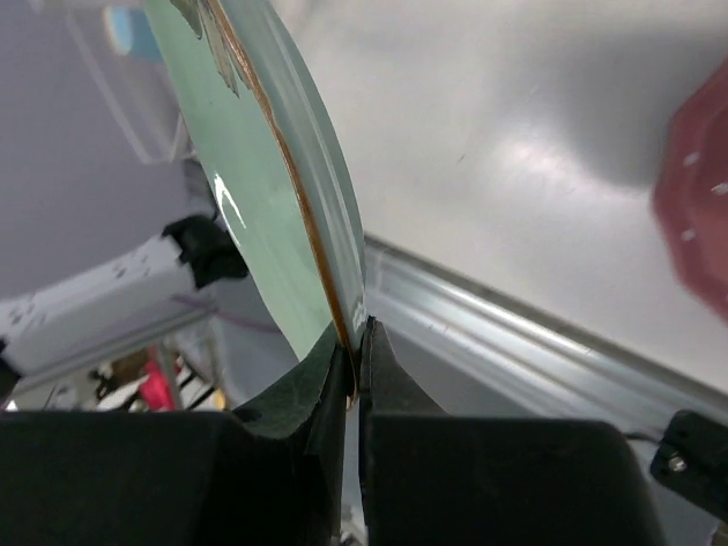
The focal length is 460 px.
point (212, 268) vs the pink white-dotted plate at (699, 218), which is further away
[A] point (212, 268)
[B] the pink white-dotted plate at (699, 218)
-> A
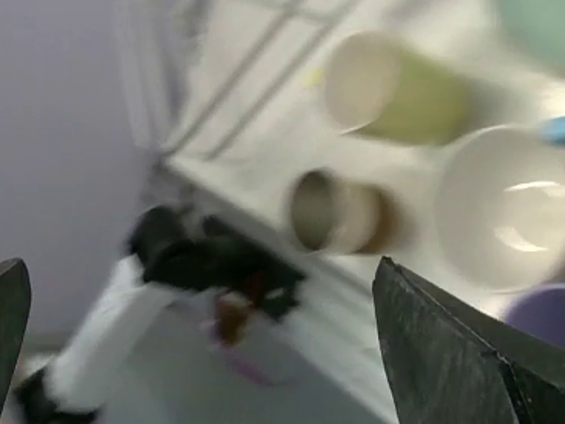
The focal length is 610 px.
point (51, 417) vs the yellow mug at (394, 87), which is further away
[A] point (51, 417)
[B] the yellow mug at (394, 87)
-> A
